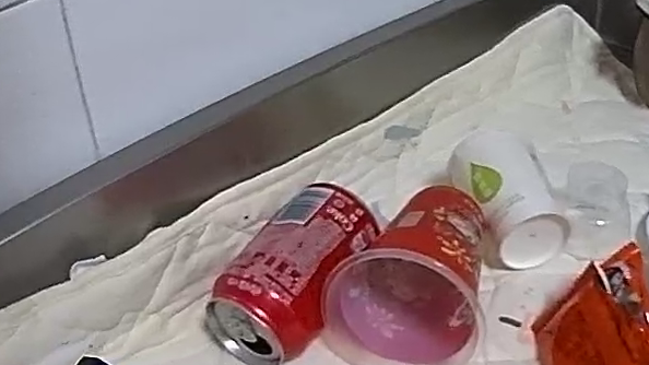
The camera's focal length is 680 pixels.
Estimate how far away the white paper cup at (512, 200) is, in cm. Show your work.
Actual span ≈ 10.4 cm
Edge pixels: (473, 134), (547, 261)
Apparent span = √((547 − 473)² + (261 − 134)²) = 147 px
Depth = focal length × actual span ÷ apparent span = 680 × 10.4 ÷ 147 = 48.1 cm
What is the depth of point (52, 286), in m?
0.333
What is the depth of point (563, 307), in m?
0.390
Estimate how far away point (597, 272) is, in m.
0.376
